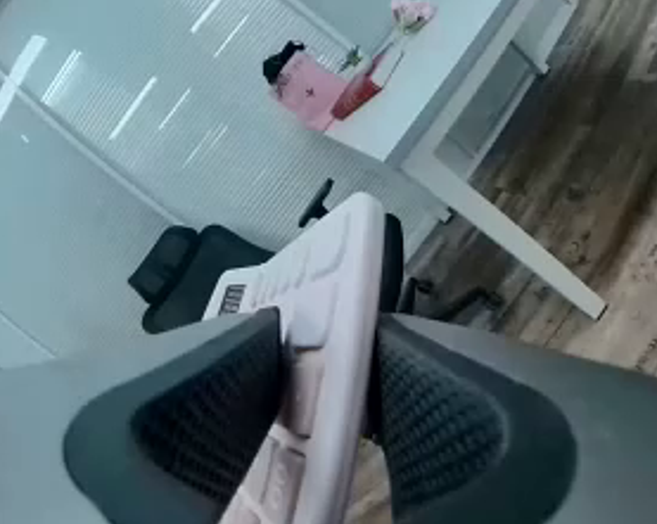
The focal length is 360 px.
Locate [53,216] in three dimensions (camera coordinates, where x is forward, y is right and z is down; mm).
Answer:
(1482, -1308, -129)

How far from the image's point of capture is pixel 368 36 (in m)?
1.38

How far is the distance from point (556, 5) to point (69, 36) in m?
2.55

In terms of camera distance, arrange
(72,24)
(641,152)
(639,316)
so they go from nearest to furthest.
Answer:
(639,316) → (641,152) → (72,24)

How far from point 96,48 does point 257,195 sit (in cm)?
100.5

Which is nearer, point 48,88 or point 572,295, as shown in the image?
point 572,295

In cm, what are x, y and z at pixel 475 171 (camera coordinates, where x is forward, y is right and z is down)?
(169.9, 74.5, -42.0)

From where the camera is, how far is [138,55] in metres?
1.26

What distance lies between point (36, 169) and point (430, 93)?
1.76 m

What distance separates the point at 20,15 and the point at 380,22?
1.75 metres

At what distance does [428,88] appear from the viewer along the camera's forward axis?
589 millimetres

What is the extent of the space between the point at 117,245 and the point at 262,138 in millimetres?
855

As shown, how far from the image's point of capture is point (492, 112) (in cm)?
161.7

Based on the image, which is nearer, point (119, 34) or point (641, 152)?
point (641, 152)

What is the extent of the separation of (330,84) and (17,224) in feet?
5.44

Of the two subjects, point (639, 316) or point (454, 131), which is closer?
point (639, 316)

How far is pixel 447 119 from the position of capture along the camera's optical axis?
0.58 metres

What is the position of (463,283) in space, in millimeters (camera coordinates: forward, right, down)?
(1434, 534, 101)

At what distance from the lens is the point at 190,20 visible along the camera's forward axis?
1.23 metres

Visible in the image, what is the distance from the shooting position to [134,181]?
1.48 metres

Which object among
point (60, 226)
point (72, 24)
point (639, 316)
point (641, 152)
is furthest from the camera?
point (60, 226)

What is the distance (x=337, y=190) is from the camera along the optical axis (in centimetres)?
163.6

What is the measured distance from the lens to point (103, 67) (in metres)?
1.26
